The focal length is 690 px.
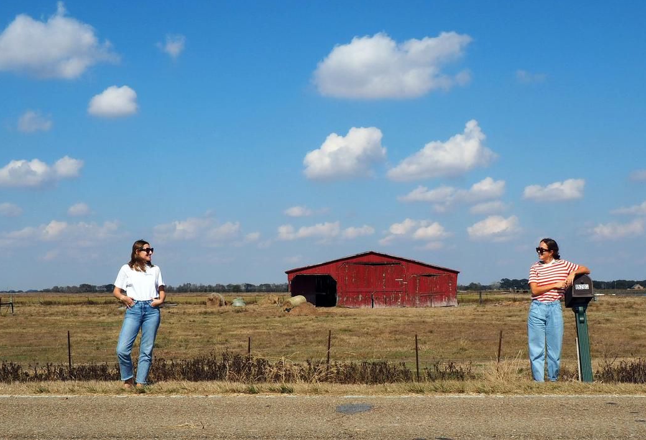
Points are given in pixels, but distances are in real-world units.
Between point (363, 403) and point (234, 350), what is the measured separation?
571 inches

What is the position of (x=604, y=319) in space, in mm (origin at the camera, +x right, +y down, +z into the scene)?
(13820, 4874, 33448)

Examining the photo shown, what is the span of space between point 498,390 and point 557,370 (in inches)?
57.6

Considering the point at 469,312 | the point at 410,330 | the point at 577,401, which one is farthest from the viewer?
the point at 469,312

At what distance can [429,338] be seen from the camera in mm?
24882

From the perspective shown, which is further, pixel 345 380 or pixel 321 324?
pixel 321 324

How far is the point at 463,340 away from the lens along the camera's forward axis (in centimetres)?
2325

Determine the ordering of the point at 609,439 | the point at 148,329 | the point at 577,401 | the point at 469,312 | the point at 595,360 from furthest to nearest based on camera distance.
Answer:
the point at 469,312 → the point at 595,360 → the point at 148,329 → the point at 577,401 → the point at 609,439

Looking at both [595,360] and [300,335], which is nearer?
[595,360]

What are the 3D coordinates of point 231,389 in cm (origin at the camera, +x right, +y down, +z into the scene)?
(-101, 188, 755)

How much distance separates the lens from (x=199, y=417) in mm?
6079

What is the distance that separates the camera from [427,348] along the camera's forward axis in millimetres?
21300

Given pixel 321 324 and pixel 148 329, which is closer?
pixel 148 329

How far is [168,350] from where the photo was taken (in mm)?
20657

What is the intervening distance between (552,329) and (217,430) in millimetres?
4573

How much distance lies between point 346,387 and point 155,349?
14463mm

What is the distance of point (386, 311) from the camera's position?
1727 inches

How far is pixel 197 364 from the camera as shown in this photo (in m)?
10.9

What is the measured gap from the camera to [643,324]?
3017 centimetres

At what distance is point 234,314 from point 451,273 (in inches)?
687

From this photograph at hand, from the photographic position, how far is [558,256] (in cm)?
851

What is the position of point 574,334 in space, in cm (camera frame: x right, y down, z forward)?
(889, 407, 2413)

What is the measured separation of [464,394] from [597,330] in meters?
22.2
